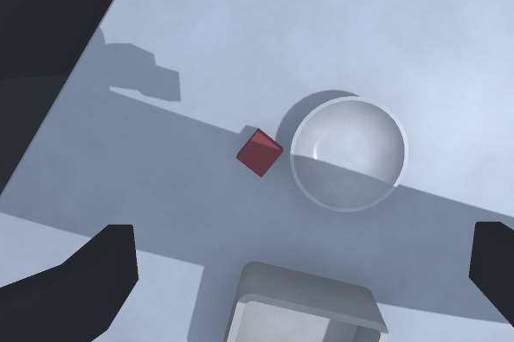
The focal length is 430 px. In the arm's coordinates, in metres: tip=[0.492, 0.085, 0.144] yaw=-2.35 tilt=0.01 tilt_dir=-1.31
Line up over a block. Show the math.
Block: at (260, 153)
Spot straight below the gripper: (284, 132)
Error right in the image ≈ -0.019 m
Error up in the image ≈ -0.013 m
Image right, in the arm's axes = (cos(yaw), sin(yaw)) = (cos(-2.35), sin(-2.35)) = (-0.703, -0.711)
Image up, in the arm's axes = (-sin(yaw), cos(yaw)) = (0.711, -0.703)
Move = error right · image right + error up · image up = -0.019 · (-0.703, -0.711) + (-0.013) · (0.711, -0.703) = (0.004, 0.023) m
Goal = tip + move = (0.492, 0.085) + (0.004, 0.023) = (0.496, 0.108) m
Length of the move = √(0.004² + 0.023²) = 0.023 m
Lined up before the move (within 0.02 m)? 0.023 ≥ 0.02, so no
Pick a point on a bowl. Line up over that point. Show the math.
Bowl: at (349, 154)
Spot straight below the gripper: (284, 132)
Error right in the image ≈ 0.053 m
Error up in the image ≈ -0.018 m
Image right, in the arm's axes = (cos(yaw), sin(yaw)) = (cos(-2.35), sin(-2.35)) = (-0.703, -0.711)
Image up, in the arm's axes = (-sin(yaw), cos(yaw)) = (0.711, -0.703)
Move = error right · image right + error up · image up = 0.053 · (-0.703, -0.711) + (-0.018) · (0.711, -0.703) = (-0.050, -0.025) m
Goal = tip + move = (0.492, 0.085) + (-0.050, -0.025) = (0.442, 0.060) m
Length of the move = √((-0.050)² + (-0.025)²) = 0.056 m
Lined up before the move (within 0.02 m)? 0.056 ≥ 0.02, so no
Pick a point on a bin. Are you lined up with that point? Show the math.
Bin: at (299, 332)
Spot straight below the gripper: (284, 132)
Error right in the image ≈ 0.014 m
Error up in the image ≈ -0.185 m
Image right, in the arm's axes = (cos(yaw), sin(yaw)) = (cos(-2.35), sin(-2.35)) = (-0.703, -0.711)
Image up, in the arm's axes = (-sin(yaw), cos(yaw)) = (0.711, -0.703)
Move = error right · image right + error up · image up = 0.014 · (-0.703, -0.711) + (-0.185) · (0.711, -0.703) = (-0.141, 0.120) m
Goal = tip + move = (0.492, 0.085) + (-0.141, 0.120) = (0.351, 0.205) m
Length of the move = √((-0.141)² + 0.120²) = 0.185 m
Lined up (within 0.02 m)? 0.185 ≥ 0.02, so no
